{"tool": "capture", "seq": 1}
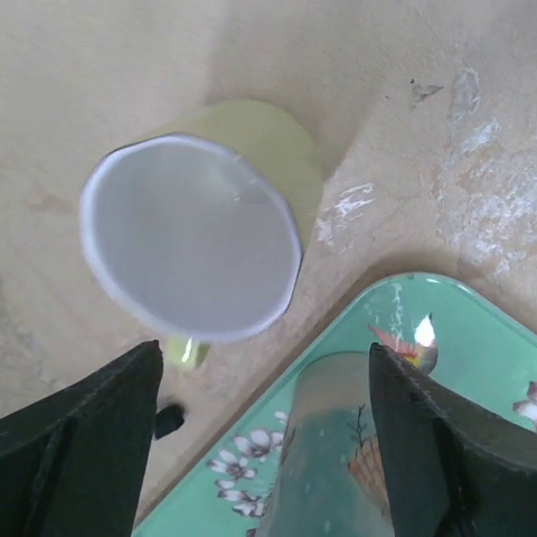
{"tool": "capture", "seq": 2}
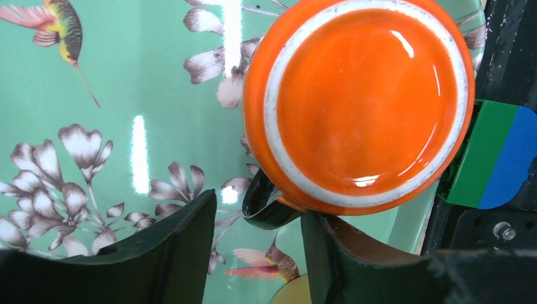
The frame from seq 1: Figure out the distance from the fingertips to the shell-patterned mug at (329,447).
About 12.8 centimeters.
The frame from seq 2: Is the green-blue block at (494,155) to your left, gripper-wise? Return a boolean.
False
